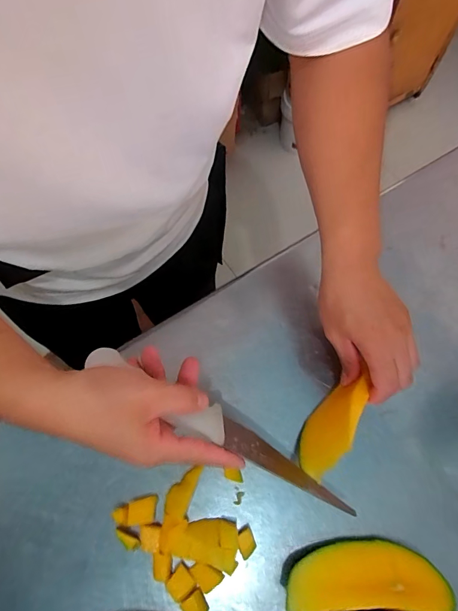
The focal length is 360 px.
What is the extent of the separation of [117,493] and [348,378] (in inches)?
9.49

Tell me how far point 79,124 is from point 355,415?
0.291m

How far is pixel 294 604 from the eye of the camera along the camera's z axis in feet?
0.902

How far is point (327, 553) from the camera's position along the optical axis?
301mm

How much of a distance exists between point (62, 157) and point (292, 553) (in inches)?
14.23

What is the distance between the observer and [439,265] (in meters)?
0.440

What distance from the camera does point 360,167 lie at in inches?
11.92

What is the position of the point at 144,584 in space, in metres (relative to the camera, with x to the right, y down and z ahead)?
(-0.073, 0.241, 0.302)

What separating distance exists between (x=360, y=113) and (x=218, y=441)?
0.280 m

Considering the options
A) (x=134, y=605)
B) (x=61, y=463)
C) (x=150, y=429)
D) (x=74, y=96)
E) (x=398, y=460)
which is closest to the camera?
(x=74, y=96)

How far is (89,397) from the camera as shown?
0.741 ft

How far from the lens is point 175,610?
295 millimetres

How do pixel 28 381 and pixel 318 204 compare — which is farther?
pixel 318 204

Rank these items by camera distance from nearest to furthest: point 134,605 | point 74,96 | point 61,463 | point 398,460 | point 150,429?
1. point 74,96
2. point 150,429
3. point 134,605
4. point 61,463
5. point 398,460

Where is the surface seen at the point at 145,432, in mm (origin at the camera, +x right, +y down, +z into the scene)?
(-55, 84, 236)

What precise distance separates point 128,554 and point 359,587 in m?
0.195

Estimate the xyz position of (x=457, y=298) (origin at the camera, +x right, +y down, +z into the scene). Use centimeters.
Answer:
(25.8, -0.7, 41.6)

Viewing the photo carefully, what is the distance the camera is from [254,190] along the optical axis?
1489 millimetres

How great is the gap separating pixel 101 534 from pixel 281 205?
4.421 feet

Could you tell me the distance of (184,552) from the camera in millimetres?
301

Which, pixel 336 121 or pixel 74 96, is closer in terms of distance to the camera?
pixel 74 96

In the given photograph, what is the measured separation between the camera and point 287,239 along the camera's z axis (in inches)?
56.99

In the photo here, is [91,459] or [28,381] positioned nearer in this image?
[28,381]
